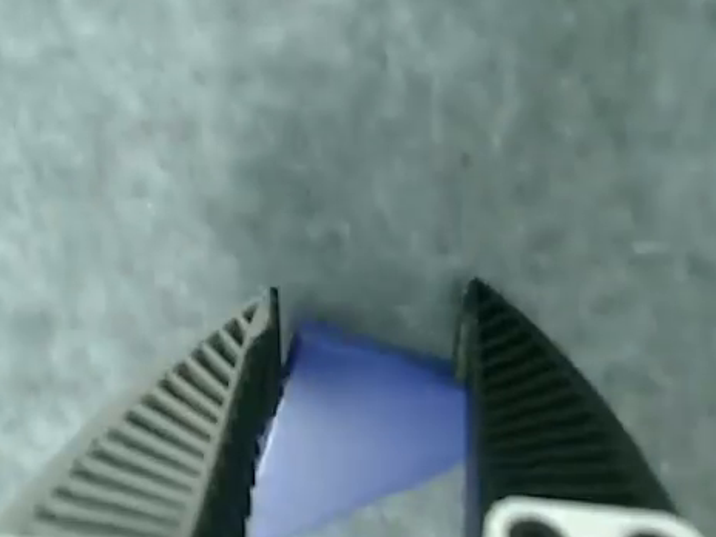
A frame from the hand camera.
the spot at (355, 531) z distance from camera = 135 mm
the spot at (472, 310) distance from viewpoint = 115 mm
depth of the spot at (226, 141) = 113 mm
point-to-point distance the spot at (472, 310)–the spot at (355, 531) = 51 mm
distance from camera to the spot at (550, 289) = 120 mm
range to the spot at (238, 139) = 113 mm
